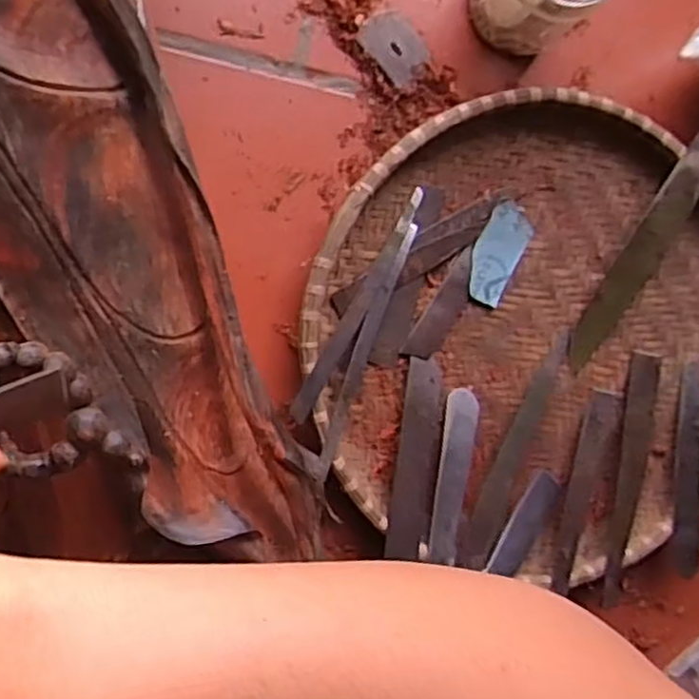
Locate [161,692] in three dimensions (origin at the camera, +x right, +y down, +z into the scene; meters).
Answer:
(-0.047, 0.087, 0.172)

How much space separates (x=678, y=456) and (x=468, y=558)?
181 millimetres

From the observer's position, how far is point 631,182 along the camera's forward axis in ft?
1.935

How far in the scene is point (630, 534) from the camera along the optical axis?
0.574 meters

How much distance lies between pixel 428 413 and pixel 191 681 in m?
0.366

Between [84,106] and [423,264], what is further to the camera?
[423,264]

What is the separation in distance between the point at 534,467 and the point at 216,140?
329mm

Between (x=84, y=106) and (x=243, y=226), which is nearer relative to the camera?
(x=84, y=106)

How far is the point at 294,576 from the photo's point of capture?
21.5cm

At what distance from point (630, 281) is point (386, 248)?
0.616 feet

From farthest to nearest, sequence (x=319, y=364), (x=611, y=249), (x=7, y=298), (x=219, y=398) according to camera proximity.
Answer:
(x=611, y=249), (x=319, y=364), (x=219, y=398), (x=7, y=298)

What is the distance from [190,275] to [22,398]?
76 mm

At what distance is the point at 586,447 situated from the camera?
22.36 inches

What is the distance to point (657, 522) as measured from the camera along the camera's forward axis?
0.577 metres

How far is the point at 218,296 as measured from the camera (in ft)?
0.801

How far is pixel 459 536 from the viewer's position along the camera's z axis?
52.5cm

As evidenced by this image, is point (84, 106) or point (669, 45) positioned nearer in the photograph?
point (84, 106)

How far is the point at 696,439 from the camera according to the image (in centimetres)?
58.4

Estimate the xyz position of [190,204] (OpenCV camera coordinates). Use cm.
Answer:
(-5.3, -4.7, 23.7)

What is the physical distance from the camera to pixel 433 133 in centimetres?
51.1

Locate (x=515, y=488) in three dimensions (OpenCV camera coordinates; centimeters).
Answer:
(11.6, 10.3, 55.4)

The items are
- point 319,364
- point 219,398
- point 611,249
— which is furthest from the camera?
point 611,249
